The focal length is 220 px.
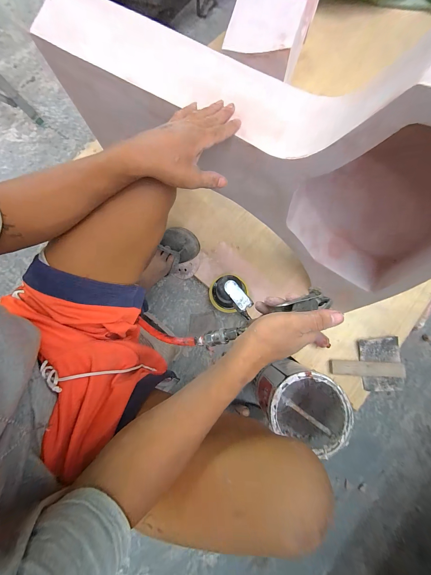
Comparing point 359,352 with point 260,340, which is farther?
point 359,352

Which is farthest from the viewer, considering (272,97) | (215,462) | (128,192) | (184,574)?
(184,574)

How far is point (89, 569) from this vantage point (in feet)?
0.612

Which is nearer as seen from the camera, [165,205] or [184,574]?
[165,205]

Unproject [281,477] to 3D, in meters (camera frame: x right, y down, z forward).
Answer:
(0.077, 0.222, 0.262)

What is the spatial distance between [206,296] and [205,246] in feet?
0.537

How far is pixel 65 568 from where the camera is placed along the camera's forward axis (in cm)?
17.6

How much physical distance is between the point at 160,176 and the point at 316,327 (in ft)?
0.894

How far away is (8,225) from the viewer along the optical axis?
287 mm

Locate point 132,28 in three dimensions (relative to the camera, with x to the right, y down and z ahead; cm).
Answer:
(-15.0, -47.1, 40.8)

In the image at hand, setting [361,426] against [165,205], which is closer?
[165,205]

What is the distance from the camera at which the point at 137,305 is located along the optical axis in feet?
1.414

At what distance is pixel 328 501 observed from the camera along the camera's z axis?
0.807 feet

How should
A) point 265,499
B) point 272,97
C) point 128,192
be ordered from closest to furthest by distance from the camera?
point 265,499, point 128,192, point 272,97

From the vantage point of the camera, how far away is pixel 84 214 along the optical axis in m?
0.316

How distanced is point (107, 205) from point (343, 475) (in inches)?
34.38

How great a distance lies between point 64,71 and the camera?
0.439 m

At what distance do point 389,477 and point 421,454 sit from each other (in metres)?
0.117

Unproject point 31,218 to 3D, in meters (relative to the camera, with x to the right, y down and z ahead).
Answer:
(-0.239, -0.089, 0.291)

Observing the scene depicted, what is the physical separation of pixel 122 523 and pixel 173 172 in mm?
394

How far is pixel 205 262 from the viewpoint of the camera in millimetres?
720

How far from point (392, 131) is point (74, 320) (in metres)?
0.478

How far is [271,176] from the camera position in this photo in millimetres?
370
